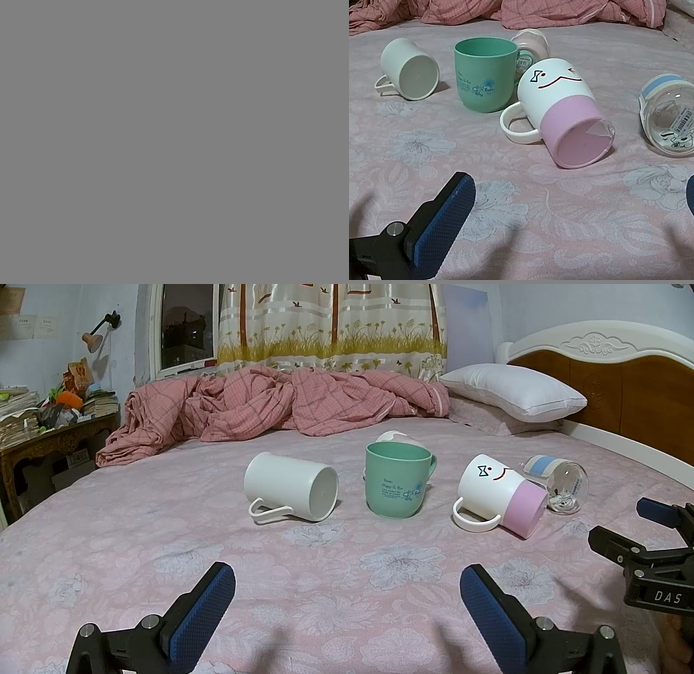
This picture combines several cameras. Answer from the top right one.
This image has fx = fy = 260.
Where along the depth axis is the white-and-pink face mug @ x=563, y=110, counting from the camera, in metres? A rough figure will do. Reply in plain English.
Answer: The white-and-pink face mug @ x=563, y=110 lies at roughly 0.23 metres from the camera.
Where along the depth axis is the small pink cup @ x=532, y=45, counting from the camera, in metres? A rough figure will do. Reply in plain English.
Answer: The small pink cup @ x=532, y=45 lies at roughly 0.40 metres from the camera.
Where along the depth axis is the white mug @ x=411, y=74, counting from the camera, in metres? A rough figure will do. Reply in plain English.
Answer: The white mug @ x=411, y=74 lies at roughly 0.36 metres from the camera.
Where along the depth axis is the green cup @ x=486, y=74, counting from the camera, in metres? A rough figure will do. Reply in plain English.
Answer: The green cup @ x=486, y=74 lies at roughly 0.32 metres from the camera.
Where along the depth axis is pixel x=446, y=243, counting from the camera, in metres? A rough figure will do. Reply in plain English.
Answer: Pixel x=446, y=243 lies at roughly 0.09 metres from the camera.
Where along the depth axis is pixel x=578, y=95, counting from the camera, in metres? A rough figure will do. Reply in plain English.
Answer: Pixel x=578, y=95 lies at roughly 0.24 metres from the camera.
